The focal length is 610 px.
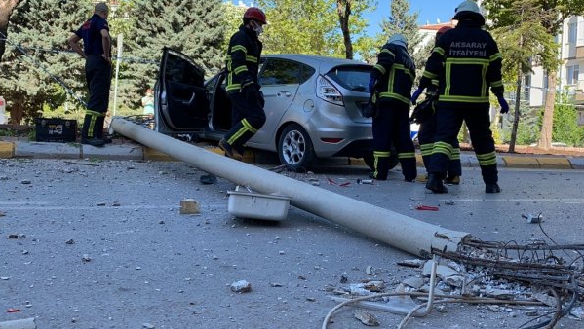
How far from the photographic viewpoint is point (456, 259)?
351cm

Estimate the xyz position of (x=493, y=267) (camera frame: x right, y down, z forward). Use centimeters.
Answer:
(114, 58, 341)

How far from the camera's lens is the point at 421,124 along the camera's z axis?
25.7ft

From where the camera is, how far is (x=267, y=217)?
4633 mm

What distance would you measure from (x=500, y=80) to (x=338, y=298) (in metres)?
4.49

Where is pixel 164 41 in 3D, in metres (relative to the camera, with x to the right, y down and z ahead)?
(-6.35, -6.14, 30.79)

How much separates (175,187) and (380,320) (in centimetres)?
410

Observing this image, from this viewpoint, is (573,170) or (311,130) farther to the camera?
(573,170)

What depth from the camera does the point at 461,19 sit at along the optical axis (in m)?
6.76

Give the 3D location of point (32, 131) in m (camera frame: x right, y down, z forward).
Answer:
(-4.10, -0.52, 9.88)

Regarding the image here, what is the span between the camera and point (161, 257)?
150 inches

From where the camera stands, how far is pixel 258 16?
24.9 feet

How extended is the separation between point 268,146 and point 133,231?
4.32 meters

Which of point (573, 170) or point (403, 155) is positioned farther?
point (573, 170)

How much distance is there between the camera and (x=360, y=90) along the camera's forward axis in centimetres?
808

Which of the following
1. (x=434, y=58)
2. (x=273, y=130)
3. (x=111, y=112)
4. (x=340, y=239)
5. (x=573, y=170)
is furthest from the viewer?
(x=111, y=112)

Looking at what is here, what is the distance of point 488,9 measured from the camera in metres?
17.1

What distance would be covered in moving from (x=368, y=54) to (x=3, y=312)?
34.3 m

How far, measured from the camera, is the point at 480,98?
6703 millimetres

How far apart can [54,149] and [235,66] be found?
115 inches

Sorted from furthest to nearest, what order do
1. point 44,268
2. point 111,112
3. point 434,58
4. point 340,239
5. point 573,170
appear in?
point 111,112
point 573,170
point 434,58
point 340,239
point 44,268

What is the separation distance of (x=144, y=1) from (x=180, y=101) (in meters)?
23.9
